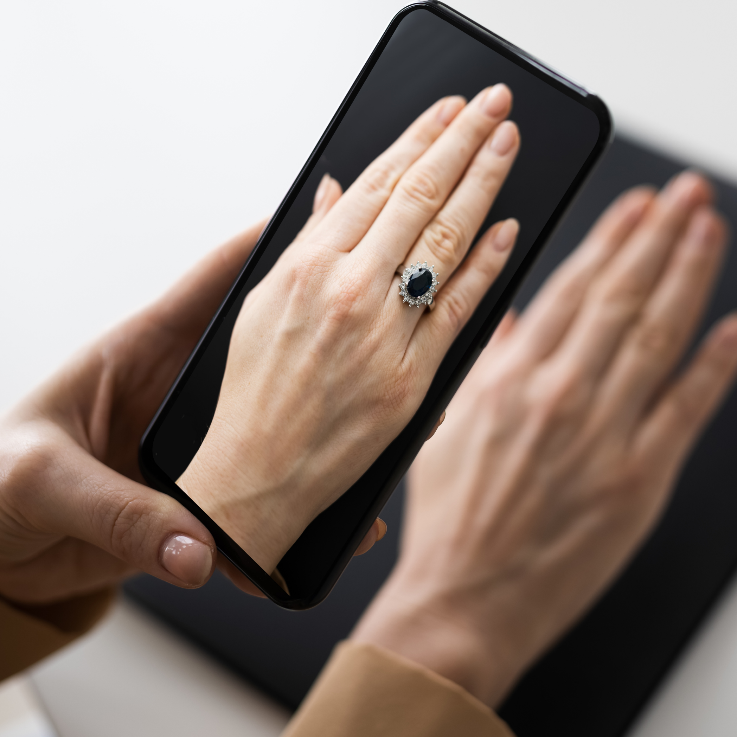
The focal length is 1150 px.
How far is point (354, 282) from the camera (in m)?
0.30
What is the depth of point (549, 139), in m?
0.30
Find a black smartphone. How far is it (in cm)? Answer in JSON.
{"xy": [345, 153], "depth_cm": 30.5}
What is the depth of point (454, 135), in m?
0.31
